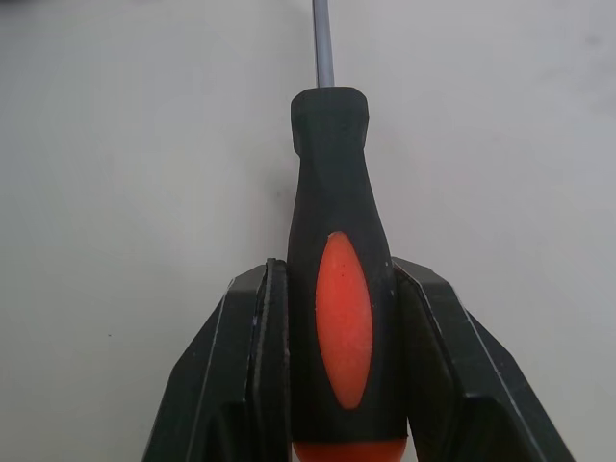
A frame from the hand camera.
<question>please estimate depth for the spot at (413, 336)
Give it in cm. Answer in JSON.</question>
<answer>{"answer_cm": 7.0}</answer>
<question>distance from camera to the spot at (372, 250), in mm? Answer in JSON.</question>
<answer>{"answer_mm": 81}</answer>
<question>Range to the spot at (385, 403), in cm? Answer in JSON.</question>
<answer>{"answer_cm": 7.0}</answer>
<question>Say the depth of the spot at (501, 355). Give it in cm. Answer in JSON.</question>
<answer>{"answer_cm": 6.1}</answer>
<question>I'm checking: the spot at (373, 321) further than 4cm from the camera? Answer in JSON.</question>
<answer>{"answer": true}</answer>
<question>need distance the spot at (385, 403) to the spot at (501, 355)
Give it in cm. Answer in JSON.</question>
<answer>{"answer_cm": 2.3}</answer>
